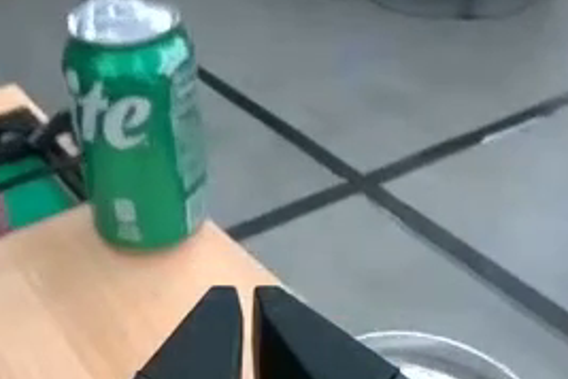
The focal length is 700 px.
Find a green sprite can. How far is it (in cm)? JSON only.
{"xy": [126, 52], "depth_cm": 31.4}
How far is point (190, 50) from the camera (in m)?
0.338
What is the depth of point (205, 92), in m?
2.693
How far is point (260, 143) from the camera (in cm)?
236.7
